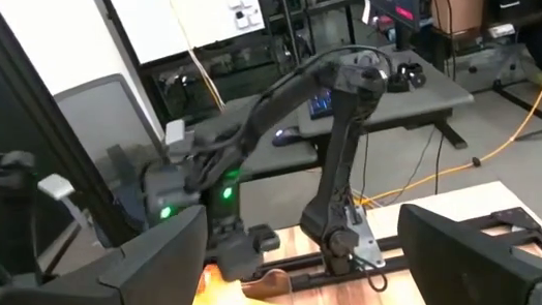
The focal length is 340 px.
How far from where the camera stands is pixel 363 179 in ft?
7.476

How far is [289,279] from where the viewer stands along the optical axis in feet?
2.175

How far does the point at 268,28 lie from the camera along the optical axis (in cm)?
317.9

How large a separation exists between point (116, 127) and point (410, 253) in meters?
2.025

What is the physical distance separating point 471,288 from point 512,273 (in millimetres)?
13

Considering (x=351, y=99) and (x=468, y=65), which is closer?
(x=351, y=99)

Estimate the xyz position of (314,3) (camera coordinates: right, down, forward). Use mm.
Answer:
(422, -1422, 3224)

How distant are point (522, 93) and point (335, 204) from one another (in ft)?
9.849

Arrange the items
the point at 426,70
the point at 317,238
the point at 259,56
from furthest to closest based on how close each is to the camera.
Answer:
the point at 259,56 > the point at 426,70 > the point at 317,238

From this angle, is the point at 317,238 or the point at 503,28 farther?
the point at 503,28

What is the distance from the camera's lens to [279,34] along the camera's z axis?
3336mm

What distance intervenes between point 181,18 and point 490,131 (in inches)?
107.46

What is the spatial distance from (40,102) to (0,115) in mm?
2329

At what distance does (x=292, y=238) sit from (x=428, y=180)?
1.641 metres

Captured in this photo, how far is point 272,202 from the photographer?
2255 mm

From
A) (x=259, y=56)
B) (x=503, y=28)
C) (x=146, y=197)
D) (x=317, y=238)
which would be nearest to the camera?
(x=146, y=197)

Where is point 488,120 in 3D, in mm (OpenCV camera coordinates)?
(1691, -248, 2570)

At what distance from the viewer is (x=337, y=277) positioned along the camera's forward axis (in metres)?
0.650

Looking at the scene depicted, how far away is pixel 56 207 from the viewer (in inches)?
104.77

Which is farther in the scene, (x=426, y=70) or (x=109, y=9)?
(x=109, y=9)

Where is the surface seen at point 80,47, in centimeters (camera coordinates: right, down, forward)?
(-155.4, -85.9, 274.1)

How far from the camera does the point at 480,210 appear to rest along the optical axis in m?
0.709

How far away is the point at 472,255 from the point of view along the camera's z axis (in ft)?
0.233
